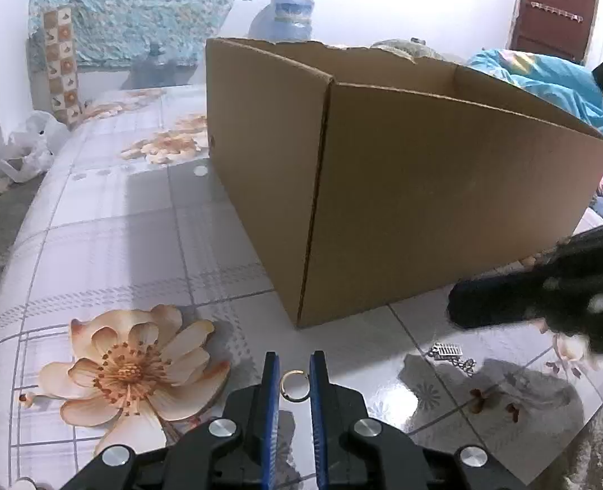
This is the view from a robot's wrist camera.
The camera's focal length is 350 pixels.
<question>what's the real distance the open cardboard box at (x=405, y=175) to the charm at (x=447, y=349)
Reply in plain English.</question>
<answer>My estimate is 95 mm.</answer>
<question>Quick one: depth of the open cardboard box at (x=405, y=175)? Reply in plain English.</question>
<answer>124 mm from the camera.</answer>
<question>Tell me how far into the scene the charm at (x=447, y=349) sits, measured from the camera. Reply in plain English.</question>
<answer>Close to 160 mm.</answer>
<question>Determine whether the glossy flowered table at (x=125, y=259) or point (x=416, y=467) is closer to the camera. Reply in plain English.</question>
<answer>Point (x=416, y=467), I think.</answer>
